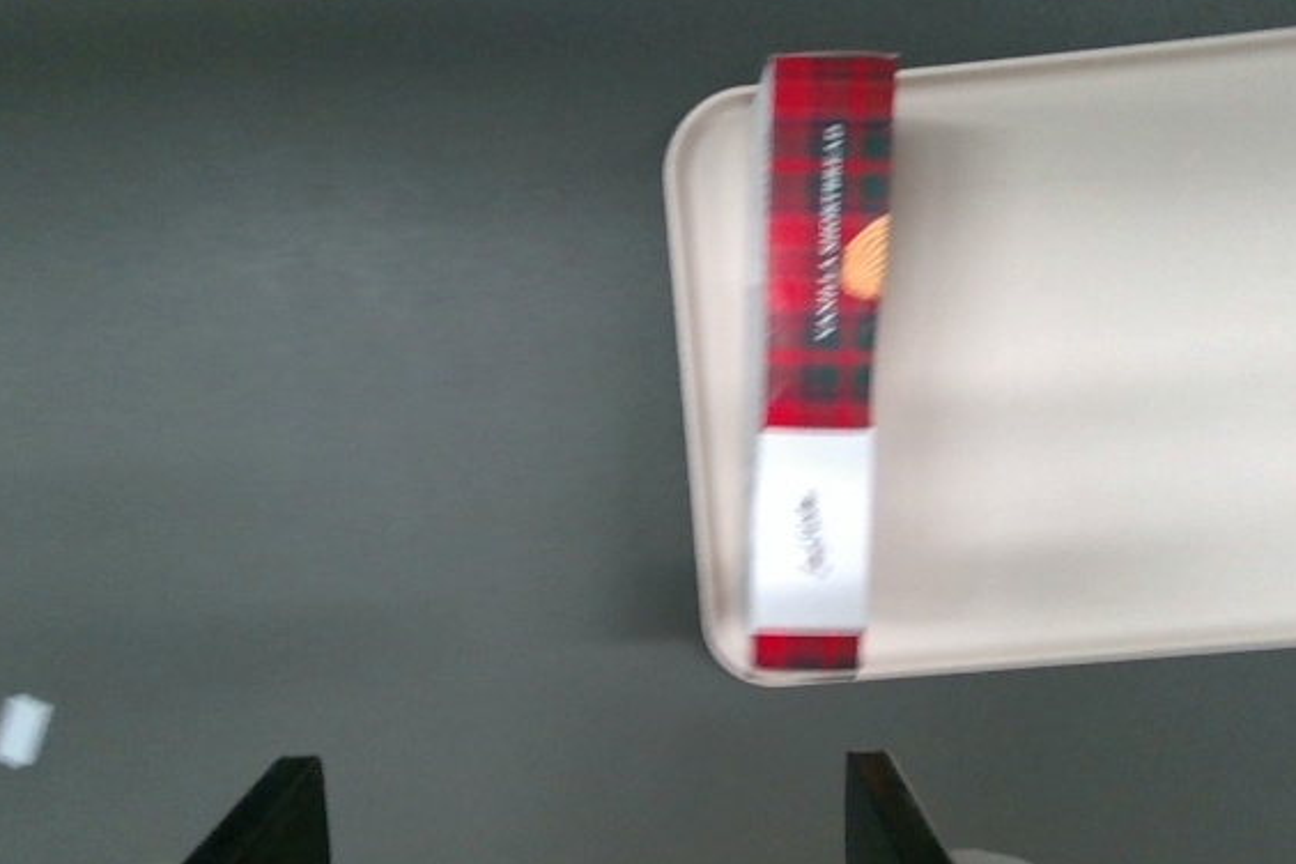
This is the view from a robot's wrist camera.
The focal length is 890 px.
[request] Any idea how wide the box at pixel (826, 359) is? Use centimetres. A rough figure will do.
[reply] 4cm.
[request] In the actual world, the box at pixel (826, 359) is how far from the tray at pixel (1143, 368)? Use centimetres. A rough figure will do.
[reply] 19cm.
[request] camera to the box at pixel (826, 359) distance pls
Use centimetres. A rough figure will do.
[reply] 30cm.
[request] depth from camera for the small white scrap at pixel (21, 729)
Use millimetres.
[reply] 455mm.
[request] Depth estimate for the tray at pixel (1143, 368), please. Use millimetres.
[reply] 397mm.
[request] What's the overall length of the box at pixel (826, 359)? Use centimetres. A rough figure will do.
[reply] 22cm.
